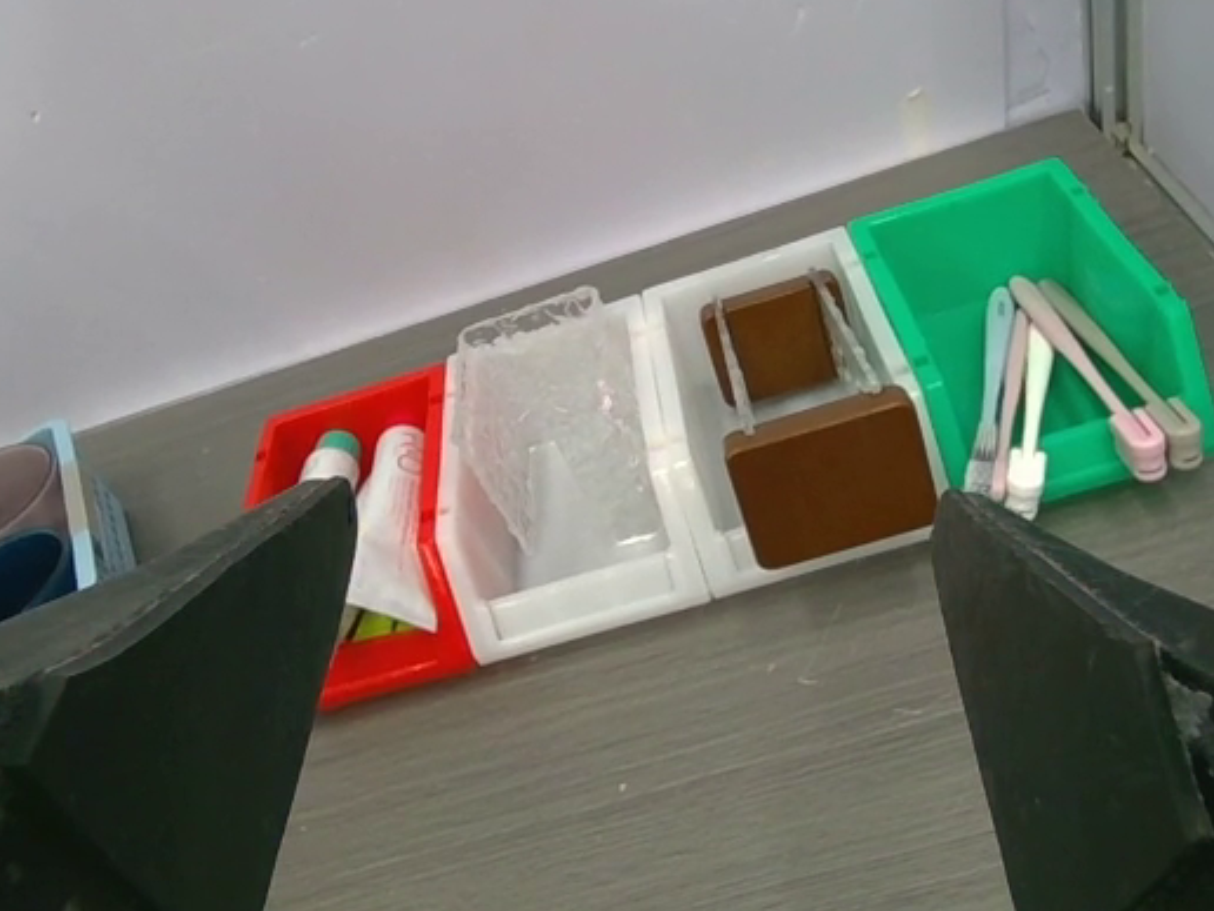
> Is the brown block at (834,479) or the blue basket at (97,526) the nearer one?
brown block
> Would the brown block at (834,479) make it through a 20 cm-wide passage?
Yes.
